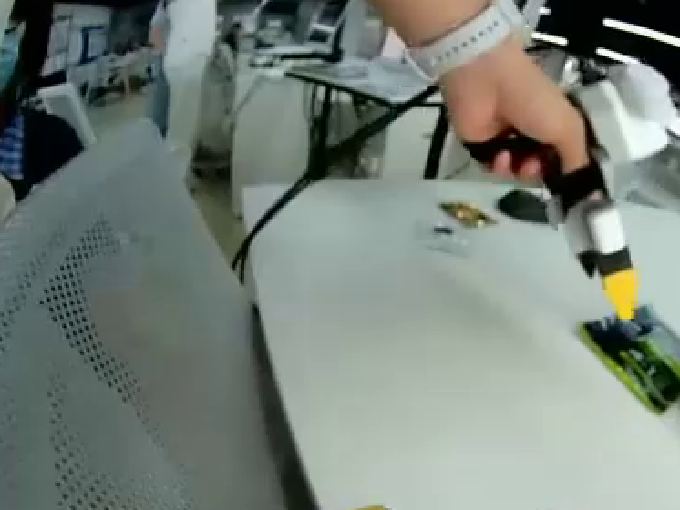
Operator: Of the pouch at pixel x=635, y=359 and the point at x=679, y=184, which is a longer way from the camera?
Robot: point at x=679, y=184
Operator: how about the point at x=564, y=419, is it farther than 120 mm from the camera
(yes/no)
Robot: Yes
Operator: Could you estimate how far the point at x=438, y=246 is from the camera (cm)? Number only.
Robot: 40.8
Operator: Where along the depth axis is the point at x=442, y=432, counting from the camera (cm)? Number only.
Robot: 21.1
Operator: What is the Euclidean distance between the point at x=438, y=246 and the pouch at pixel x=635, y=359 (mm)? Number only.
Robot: 235
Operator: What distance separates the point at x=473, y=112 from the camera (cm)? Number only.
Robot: 22.7
